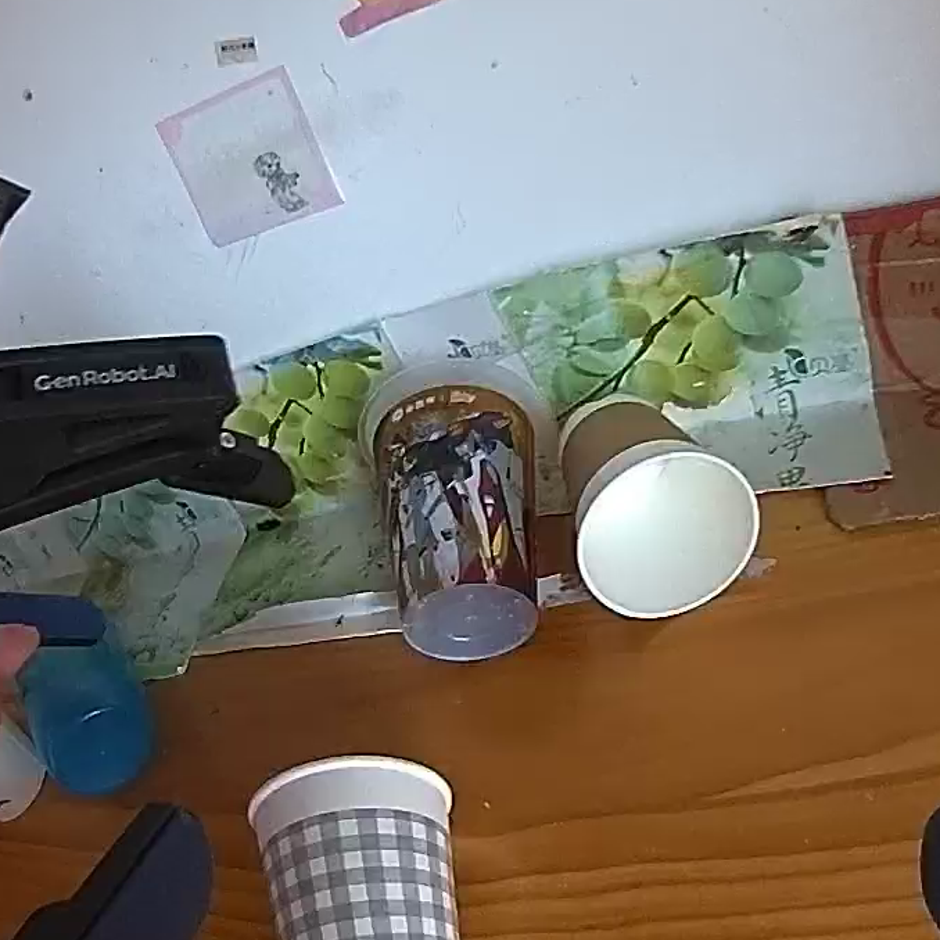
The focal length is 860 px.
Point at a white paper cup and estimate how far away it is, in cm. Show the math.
Location: (662, 509)
Opposite edges: (576, 517), (754, 492)
Span in the image = sqrt((754 - 576)^2 + (517 - 492)^2) = 180 px
Real span ≈ 6.9 cm
Distance = focal length * real span / span in the image = 860 * 6.9 / 180 = 33.0 cm
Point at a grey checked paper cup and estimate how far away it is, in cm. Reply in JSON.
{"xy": [352, 835], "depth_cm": 24.5}
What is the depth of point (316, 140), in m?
0.325
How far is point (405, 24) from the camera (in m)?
0.286
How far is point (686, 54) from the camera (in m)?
0.287
